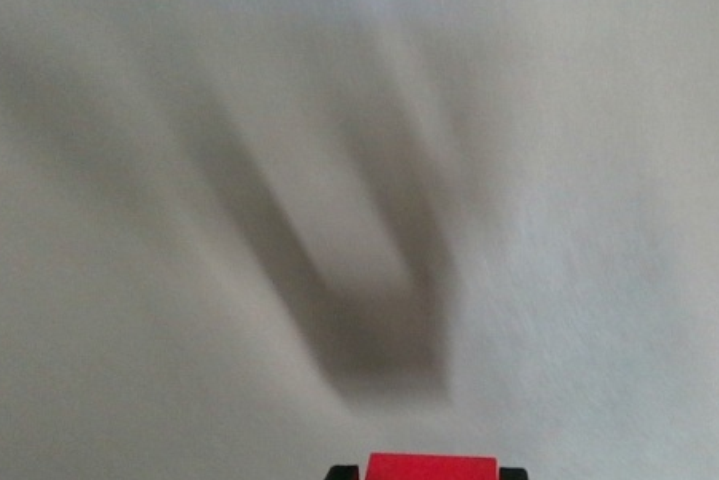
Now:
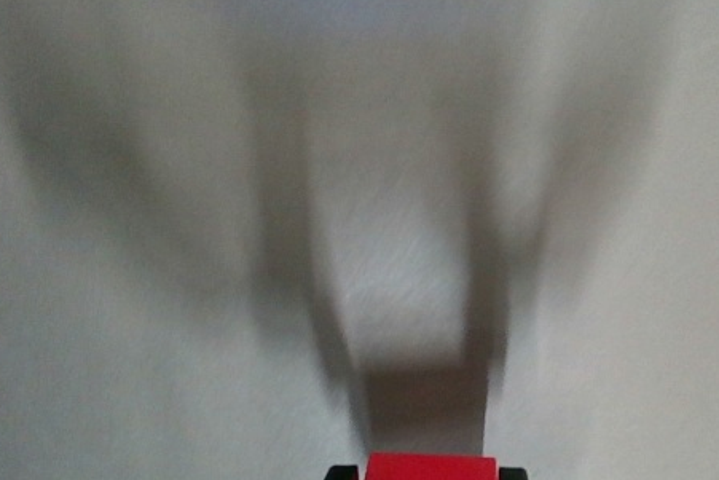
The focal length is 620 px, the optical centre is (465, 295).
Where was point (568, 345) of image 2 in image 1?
out of view
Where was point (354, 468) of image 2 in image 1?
on the gripper
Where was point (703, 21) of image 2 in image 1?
out of view
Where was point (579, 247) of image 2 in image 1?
out of view
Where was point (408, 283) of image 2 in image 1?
out of view
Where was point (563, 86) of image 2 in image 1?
out of view
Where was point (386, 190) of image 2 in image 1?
out of view
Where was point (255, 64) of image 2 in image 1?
out of view
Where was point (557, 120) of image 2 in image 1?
out of view
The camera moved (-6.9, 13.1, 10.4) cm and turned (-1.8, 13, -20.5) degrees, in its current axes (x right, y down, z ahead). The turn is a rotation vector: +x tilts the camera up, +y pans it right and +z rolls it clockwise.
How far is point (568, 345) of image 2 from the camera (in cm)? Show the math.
Same point in image 1: out of view, so can't triangulate
Estimated depth ≈ 16.9 cm
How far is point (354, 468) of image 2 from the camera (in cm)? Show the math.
Same point in image 1: it moves with the camera, so can't triangulate
Estimated depth ≈ 16.0 cm
